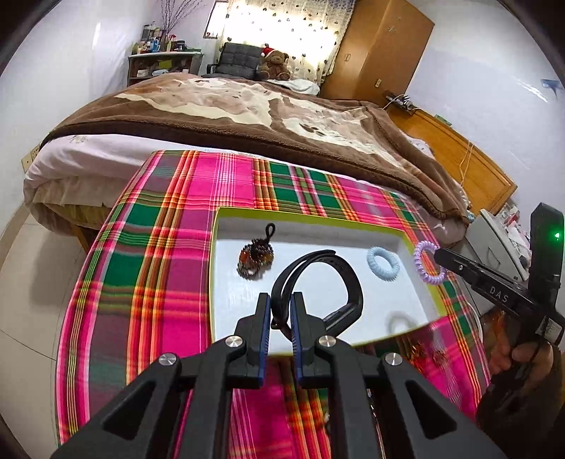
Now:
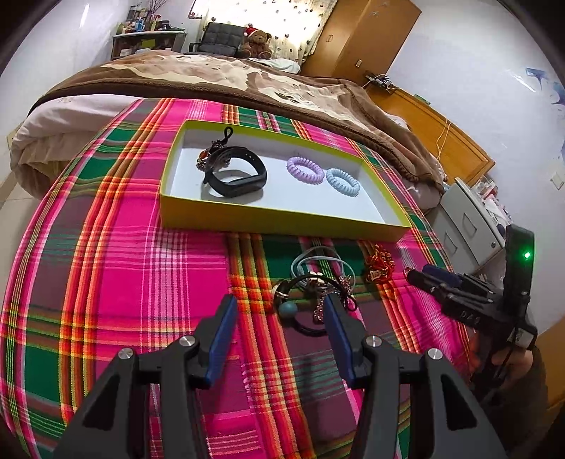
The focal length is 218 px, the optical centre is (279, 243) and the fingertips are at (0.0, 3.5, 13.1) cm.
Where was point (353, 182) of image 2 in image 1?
[393, 260]
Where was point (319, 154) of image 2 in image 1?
[360, 232]
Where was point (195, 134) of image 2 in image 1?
[231, 222]
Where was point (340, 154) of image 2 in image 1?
[381, 230]
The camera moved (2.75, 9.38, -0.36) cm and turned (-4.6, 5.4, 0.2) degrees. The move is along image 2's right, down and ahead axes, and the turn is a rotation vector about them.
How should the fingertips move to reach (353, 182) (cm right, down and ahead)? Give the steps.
Same point in image 1: (393, 260)
Lens distortion: too large to triangulate
Depth by eye ≈ 30.6 cm
Right of the camera ≈ 11.3 cm
Down from the camera ≈ -9.2 cm
Offset = (right, down, depth) − fingertips = (11.3, -9.2, 30.6) − (0.0, 3.5, 13.1) = (11.3, -12.7, 17.5) cm
Would the fingertips close on that exact spot? no
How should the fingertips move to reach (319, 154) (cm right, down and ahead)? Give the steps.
Same point in image 1: (360, 232)
Lens distortion: too large to triangulate
Depth by eye ≈ 30.1 cm
Right of the camera ≈ 5.9 cm
Down from the camera ≈ -13.2 cm
Offset = (right, down, depth) − fingertips = (5.9, -13.2, 30.1) − (0.0, 3.5, 13.1) = (5.9, -16.7, 17.0) cm
Would the fingertips close on that exact spot? no
